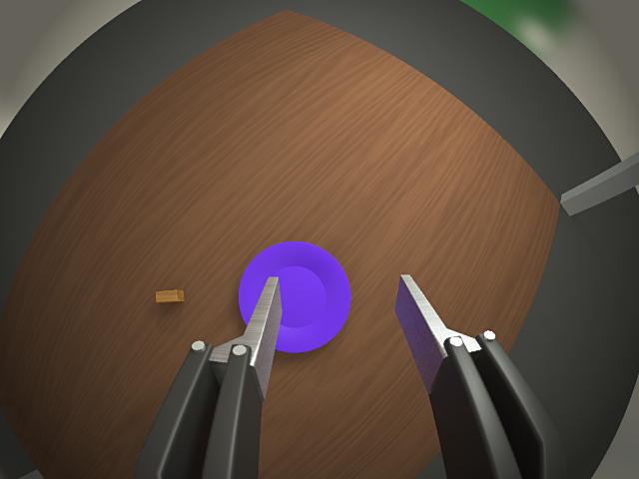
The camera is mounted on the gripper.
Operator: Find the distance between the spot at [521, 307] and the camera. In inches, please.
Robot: roughly 17.4 in
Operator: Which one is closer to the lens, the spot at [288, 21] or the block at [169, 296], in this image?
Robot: the block at [169, 296]
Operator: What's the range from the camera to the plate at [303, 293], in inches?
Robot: roughly 16.6 in
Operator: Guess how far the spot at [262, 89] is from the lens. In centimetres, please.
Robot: roughly 53.0 cm
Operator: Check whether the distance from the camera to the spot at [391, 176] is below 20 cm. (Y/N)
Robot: N
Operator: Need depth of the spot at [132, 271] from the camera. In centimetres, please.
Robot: roughly 41.0 cm
